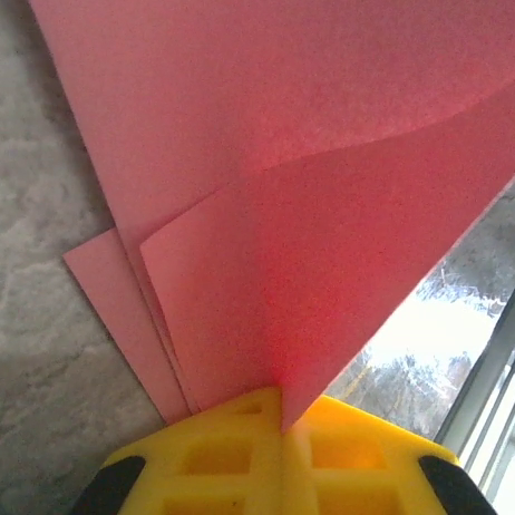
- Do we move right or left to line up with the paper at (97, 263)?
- Pretty sure it's left.
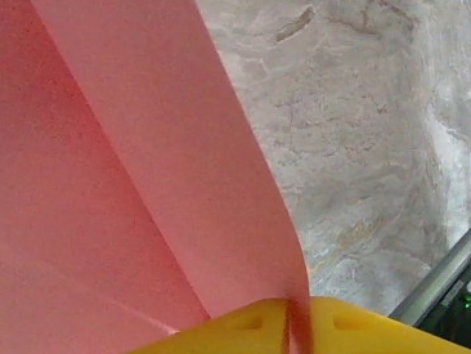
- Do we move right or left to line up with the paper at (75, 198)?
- Pretty sure it's left.
